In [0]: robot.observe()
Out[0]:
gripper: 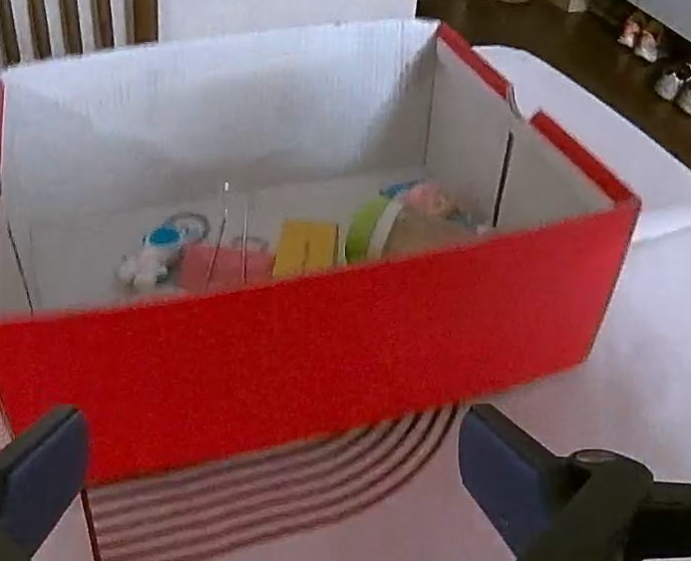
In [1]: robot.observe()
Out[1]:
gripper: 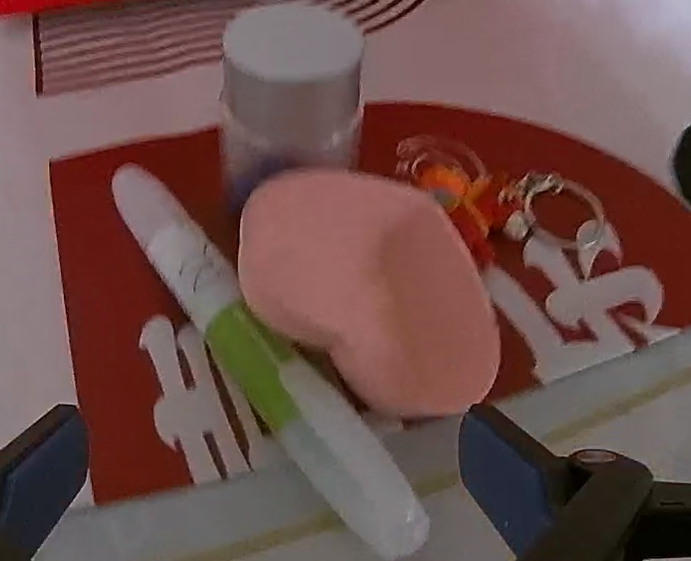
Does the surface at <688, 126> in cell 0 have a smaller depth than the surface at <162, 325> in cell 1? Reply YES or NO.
NO
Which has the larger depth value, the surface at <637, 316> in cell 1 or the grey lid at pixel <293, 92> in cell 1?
The surface at <637, 316> in cell 1
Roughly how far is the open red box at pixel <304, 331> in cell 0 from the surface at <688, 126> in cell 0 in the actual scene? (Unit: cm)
220.6 cm
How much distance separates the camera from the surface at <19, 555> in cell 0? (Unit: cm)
7.3 cm
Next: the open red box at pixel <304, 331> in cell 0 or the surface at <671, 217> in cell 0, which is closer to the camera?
The open red box at pixel <304, 331> in cell 0
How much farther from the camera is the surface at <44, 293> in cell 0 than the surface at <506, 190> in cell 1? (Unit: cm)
16.1 cm
